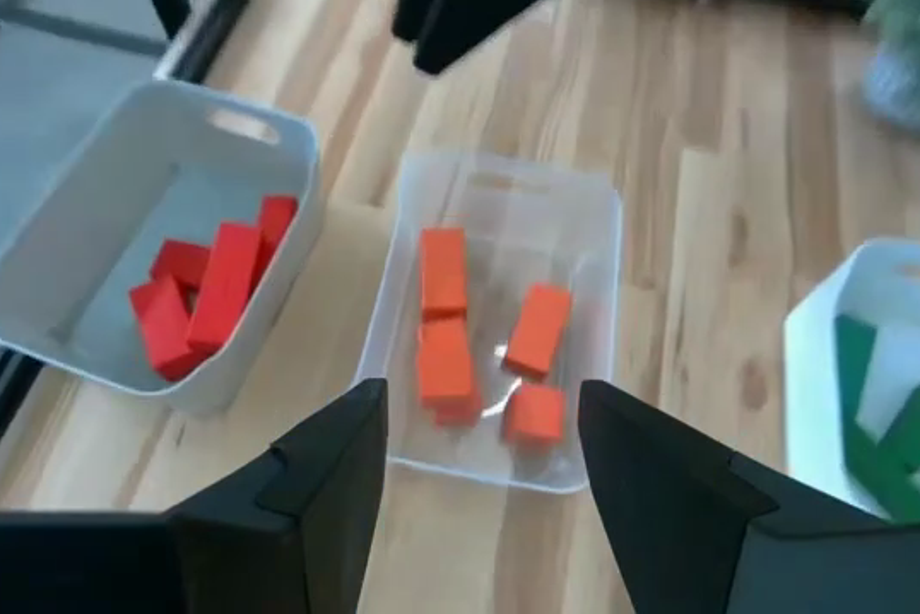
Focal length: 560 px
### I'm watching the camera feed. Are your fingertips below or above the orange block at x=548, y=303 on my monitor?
Below

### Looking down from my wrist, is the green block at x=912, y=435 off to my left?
No

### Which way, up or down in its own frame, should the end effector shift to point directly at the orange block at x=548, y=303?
Down

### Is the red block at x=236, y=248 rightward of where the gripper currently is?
No

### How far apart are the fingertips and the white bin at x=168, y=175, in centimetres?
39.5 cm

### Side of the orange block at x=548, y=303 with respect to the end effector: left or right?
Right

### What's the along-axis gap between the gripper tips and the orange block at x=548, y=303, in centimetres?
26.0 cm

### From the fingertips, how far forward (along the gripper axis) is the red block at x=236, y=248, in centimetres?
26.0 cm

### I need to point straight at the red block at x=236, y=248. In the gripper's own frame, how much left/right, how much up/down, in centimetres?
14.8 cm left, then 3.0 cm down

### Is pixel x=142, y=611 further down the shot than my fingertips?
Yes

